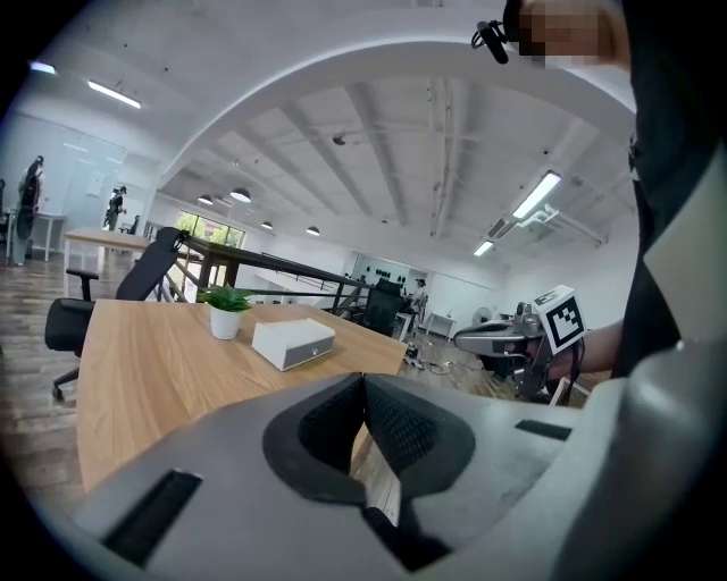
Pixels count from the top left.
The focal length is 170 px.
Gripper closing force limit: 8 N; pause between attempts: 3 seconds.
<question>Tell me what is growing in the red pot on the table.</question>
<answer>The pot is actually white, and it holds a leafy green plant.</answer>
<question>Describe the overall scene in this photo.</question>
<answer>A wide fisheye view shows a bright, open office with white walls, a white beamed ceiling and a wood-look floor. A gripper fills the foreground in front of a wooden table holding a potted plant and a white box-like object, while a person in dark clothing stands at the right near a second device with a black-and-white marker. Black office chairs, a railing and a few people are visible farther back.</answer>
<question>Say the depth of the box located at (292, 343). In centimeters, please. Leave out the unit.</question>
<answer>45</answer>
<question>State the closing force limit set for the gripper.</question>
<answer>8 N</answer>
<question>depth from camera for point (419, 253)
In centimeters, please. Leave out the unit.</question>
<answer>568</answer>
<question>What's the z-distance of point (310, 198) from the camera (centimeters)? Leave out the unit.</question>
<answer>528</answer>
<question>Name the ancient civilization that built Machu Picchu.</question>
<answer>Machu Picchu was built by the Inca civilization in the 15th century.</answer>
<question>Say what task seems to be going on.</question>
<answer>Handling tabletop objects with hand-held grippers</answer>
